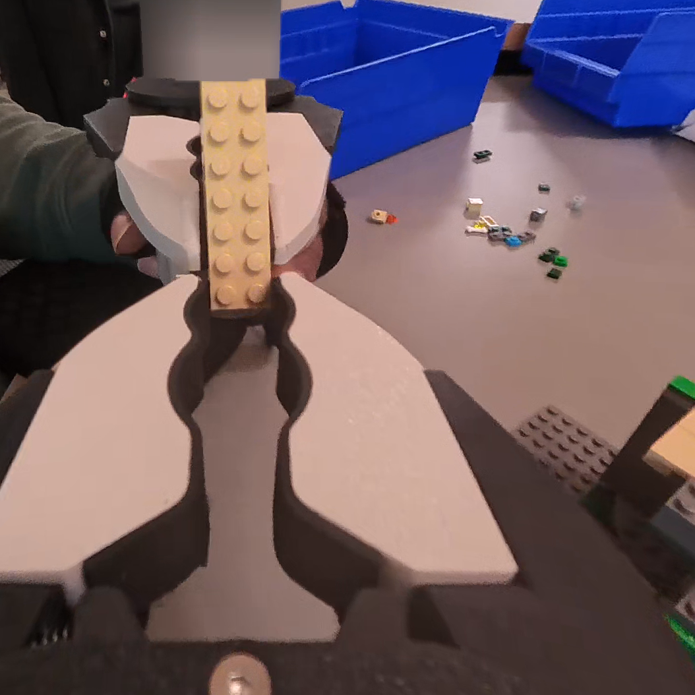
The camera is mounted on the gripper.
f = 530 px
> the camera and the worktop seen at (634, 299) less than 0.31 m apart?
No.
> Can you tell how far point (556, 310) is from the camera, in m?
0.381 m.
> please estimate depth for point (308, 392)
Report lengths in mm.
92 mm.
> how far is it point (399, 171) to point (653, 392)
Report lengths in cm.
29.3 cm.
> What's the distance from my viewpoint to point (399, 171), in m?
0.522 m.
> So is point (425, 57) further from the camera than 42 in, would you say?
No.
